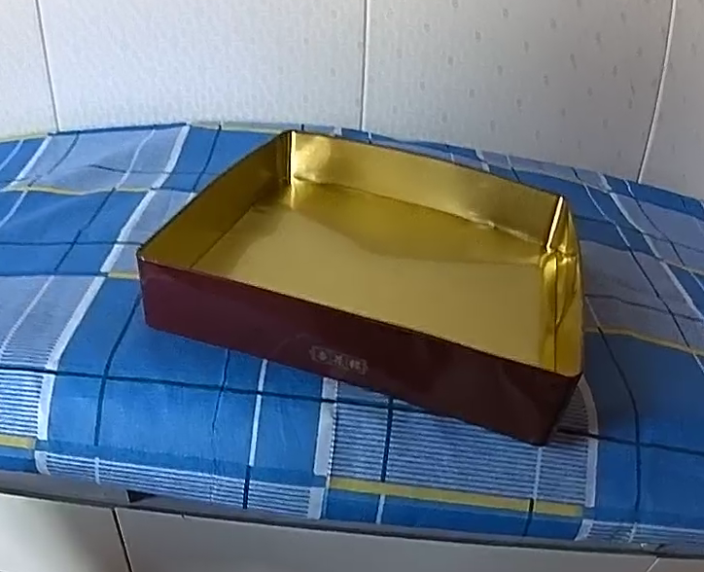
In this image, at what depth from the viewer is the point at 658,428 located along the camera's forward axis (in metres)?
0.35

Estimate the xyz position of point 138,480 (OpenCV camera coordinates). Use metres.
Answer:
(-0.119, 0.108, 0.305)

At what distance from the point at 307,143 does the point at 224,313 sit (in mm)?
263

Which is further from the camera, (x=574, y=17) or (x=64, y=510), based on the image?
(x=574, y=17)

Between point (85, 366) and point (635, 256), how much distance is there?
0.50 metres

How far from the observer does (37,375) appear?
1.023ft

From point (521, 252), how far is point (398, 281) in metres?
0.14

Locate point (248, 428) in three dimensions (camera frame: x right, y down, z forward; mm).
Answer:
(-56, 77, 313)

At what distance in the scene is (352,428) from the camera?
32.0 cm

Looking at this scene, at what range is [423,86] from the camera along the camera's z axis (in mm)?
680

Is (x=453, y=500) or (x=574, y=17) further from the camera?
(x=574, y=17)

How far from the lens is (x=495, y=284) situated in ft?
1.50

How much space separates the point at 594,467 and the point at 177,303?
268 mm

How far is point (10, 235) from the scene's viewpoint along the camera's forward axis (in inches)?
17.47

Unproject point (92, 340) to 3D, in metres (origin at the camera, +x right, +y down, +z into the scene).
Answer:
(-0.157, 0.030, 0.337)

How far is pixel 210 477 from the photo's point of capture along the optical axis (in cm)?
30.7

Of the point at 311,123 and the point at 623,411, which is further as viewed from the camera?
the point at 311,123

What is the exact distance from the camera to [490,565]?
1.412ft

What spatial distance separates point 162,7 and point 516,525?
61.8 centimetres

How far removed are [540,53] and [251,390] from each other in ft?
1.84

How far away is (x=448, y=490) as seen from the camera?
0.32 metres
